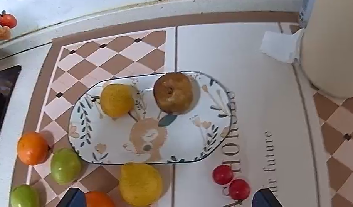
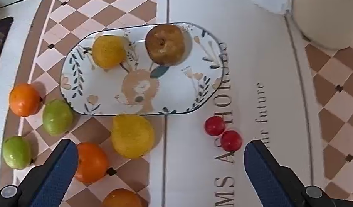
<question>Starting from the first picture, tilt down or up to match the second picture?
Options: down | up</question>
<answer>down</answer>
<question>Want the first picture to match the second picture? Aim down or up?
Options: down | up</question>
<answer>down</answer>
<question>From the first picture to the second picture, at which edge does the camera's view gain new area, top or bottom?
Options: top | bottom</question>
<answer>bottom</answer>
